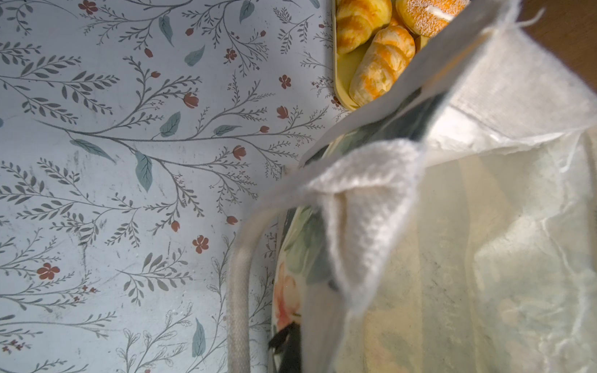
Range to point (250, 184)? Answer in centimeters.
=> 29 cm
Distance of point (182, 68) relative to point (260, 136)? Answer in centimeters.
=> 11 cm
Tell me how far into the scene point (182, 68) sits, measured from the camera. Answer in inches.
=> 11 in
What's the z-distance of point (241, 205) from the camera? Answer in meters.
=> 0.28 m
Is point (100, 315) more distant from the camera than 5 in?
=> Yes
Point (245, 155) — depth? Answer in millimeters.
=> 292 mm
